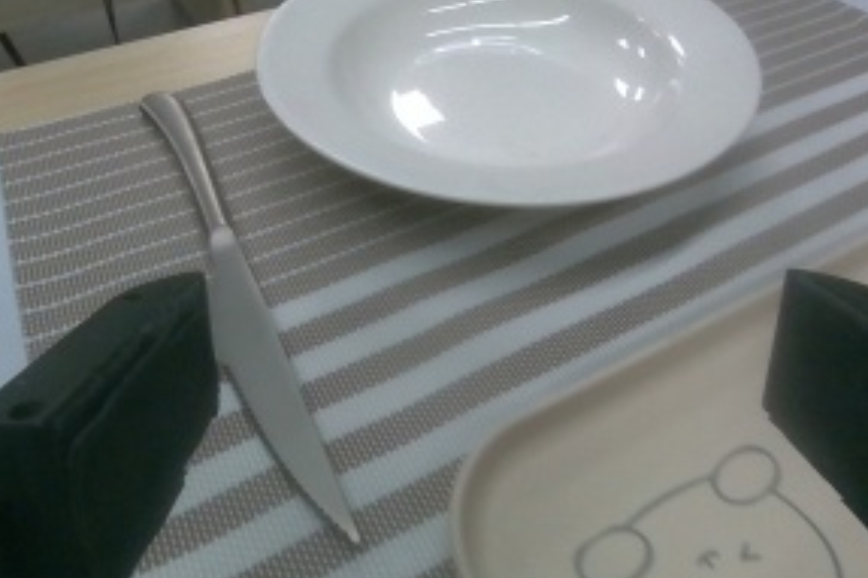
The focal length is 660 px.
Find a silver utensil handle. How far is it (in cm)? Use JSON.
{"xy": [161, 107], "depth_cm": 29.6}
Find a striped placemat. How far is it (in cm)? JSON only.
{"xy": [455, 307], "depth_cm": 22.4}
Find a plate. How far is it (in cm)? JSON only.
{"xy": [503, 71], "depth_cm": 31.8}
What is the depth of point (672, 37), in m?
0.298
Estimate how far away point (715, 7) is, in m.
0.300
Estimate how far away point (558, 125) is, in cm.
28.9
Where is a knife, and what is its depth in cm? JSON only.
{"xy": [246, 337], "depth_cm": 21.4}
